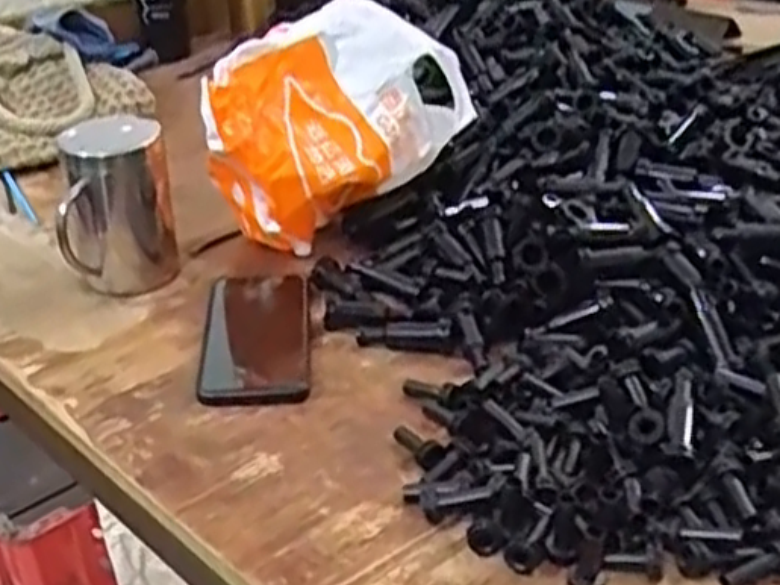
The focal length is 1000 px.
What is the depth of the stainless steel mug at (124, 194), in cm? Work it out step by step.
Edges: (101, 116), (124, 296)
Physical span ≈ 14.0 cm
Apparent span = √((124 − 101)² + (296 − 116)²) = 181 px
Depth = focal length × physical span / apparent span = 1000 × 14.0 / 181 = 77.3 cm
